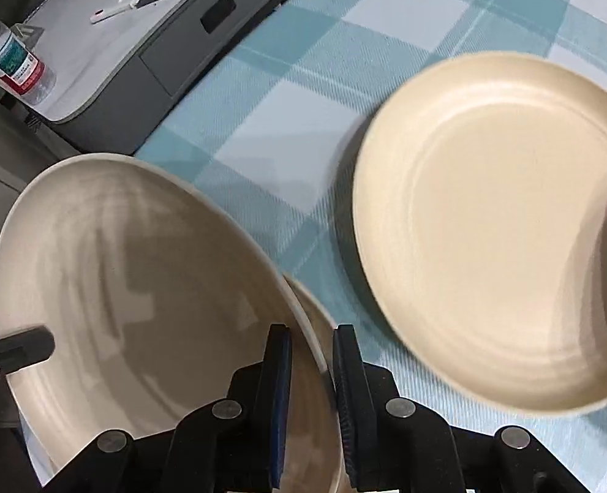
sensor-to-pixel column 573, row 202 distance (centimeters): 17.1
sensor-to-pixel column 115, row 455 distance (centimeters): 6.2
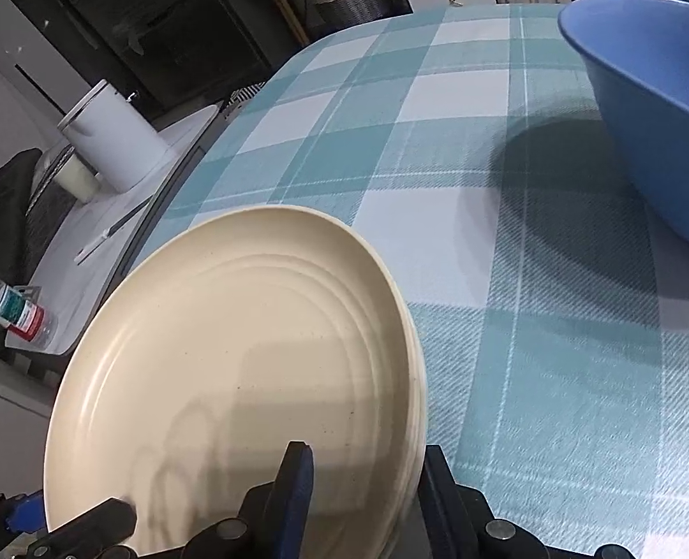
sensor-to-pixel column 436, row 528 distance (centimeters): 7.3
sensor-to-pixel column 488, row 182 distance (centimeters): 19.2
